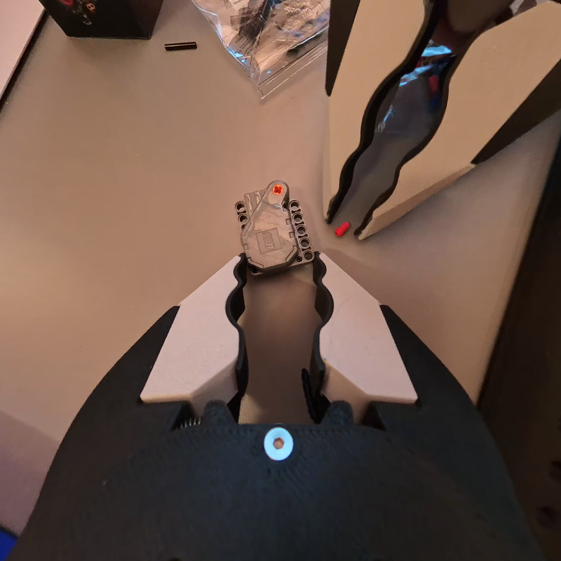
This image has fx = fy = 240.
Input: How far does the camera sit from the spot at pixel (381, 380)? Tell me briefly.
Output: The spot at pixel (381, 380) appears at a camera distance of 6.5 centimetres.
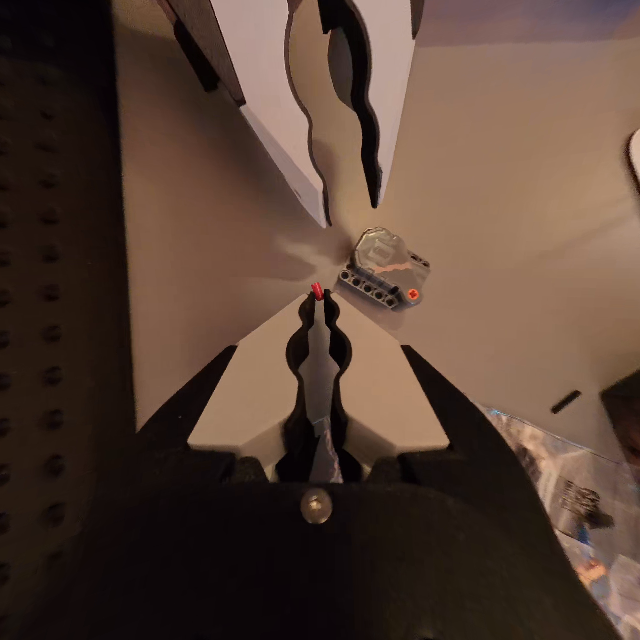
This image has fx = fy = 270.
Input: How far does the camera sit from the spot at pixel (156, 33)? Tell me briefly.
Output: The spot at pixel (156, 33) appears at a camera distance of 19.2 centimetres.
